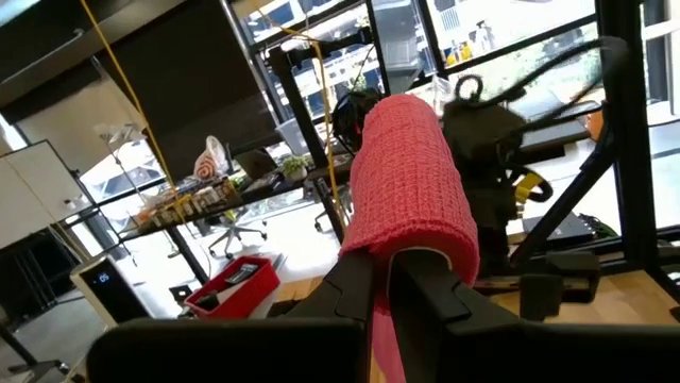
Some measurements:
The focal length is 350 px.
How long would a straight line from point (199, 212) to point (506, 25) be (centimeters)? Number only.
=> 304
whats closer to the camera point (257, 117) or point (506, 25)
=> point (506, 25)
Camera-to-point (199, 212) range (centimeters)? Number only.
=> 236
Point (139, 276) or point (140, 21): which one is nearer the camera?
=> point (140, 21)
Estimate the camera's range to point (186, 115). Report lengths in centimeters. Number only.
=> 362
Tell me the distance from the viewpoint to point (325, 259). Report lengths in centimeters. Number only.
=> 283
